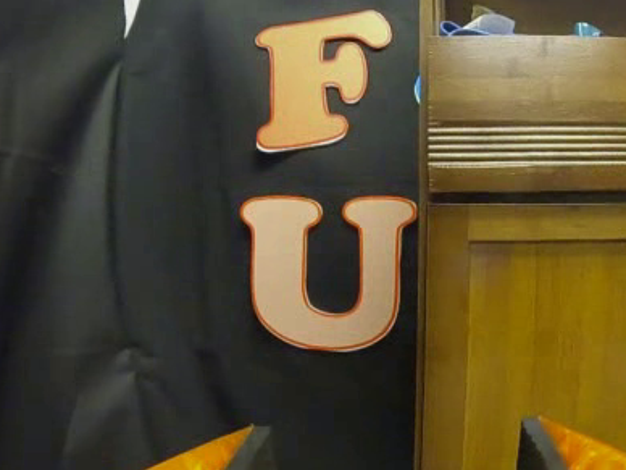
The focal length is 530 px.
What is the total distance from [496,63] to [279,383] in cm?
78.5

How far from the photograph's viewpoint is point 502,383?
378mm

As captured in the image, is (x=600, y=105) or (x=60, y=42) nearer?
(x=600, y=105)

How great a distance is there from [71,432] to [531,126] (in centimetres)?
93.2

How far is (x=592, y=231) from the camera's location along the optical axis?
0.365 m

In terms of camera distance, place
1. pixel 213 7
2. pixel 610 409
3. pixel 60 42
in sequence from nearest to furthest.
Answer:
pixel 610 409
pixel 60 42
pixel 213 7

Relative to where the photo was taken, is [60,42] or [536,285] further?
[60,42]

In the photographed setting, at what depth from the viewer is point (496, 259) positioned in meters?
0.387

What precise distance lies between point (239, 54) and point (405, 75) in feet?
1.177

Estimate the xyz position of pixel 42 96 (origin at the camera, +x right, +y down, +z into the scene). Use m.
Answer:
(-0.505, -0.273, 0.825)

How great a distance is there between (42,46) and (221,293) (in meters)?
0.643

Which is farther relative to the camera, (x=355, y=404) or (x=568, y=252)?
(x=355, y=404)

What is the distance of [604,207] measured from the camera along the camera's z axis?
1.189 feet

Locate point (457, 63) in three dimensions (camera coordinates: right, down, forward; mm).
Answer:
(120, -164, 401)

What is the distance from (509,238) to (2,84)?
32.14 inches

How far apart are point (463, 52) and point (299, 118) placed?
575mm

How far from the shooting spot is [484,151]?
0.387 m

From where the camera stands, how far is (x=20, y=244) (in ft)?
2.549

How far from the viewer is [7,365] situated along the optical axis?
2.373 feet

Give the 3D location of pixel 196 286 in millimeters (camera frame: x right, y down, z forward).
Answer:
(-239, 120, 1026)

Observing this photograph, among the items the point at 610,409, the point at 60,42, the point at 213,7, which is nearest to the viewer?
the point at 610,409

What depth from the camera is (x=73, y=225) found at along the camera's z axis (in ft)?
2.966

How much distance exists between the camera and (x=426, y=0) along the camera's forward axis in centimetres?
43.4
